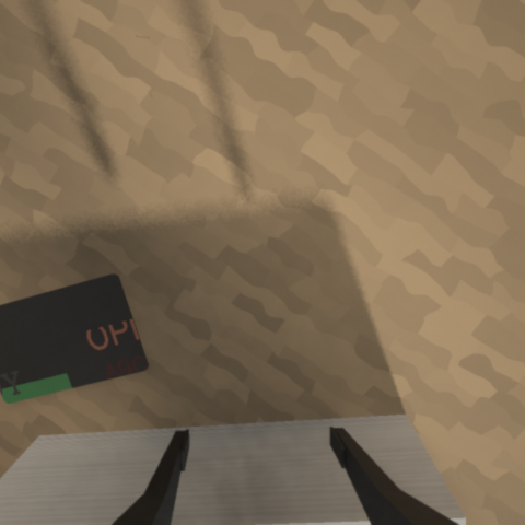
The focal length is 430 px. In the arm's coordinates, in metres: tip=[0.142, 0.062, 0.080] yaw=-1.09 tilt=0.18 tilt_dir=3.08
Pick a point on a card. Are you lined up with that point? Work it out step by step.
Card: at (60, 339)
Where the gripper would land: (262, 370)
Offset right in the image ≈ -0.106 m
Offset up in the image ≈ 0.015 m
Image right, in the arm's axes = (cos(yaw), sin(yaw)) = (cos(-1.09), sin(-1.09)) = (0.462, -0.887)
Image up, in the arm's axes = (-sin(yaw), cos(yaw)) = (0.887, 0.462)
Move = offset right * image right + offset up * image up = -0.106 * (0.462, -0.887) + 0.015 * (0.887, 0.462) = (-0.036, 0.101) m
Target = tip + move = (0.142, 0.062) + (-0.036, 0.101) = (0.106, 0.163) m
Distance to move = sqrt((-0.036)^2 + 0.101^2) = 0.107 m
Lined up (within 0.02 m)? 0.107 >= 0.02, so no
